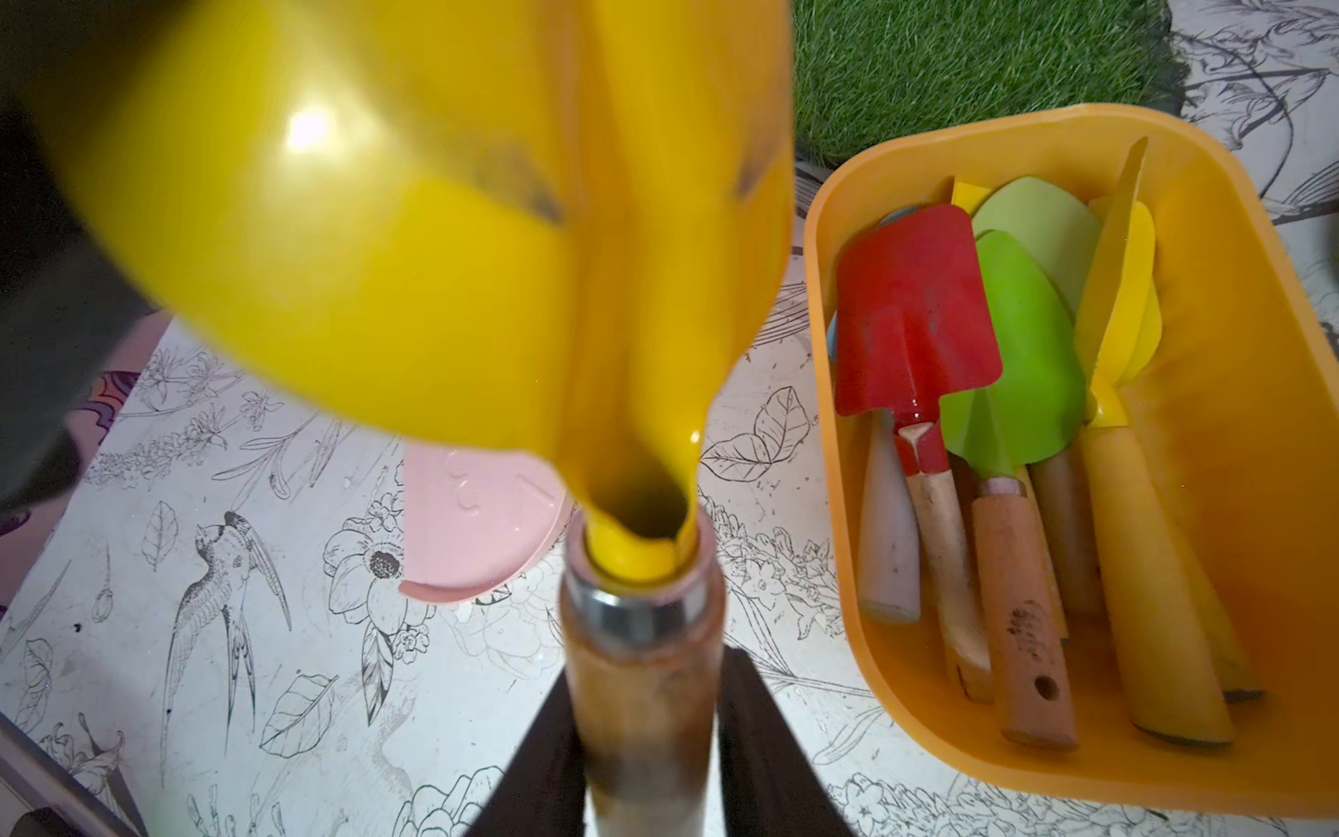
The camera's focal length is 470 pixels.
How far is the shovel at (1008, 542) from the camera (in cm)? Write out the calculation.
Physical span ≈ 19.6 cm
Opposite edges: (1005, 736), (1015, 239)
Span in pixels = sqrt((1015 - 1005)^2 + (736 - 239)^2) = 497 px
Depth = focal length * physical span / span in pixels = 470 * 19.6 / 497 = 18.5 cm
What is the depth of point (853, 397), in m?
0.224
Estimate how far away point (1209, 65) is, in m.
0.263
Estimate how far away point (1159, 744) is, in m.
0.160
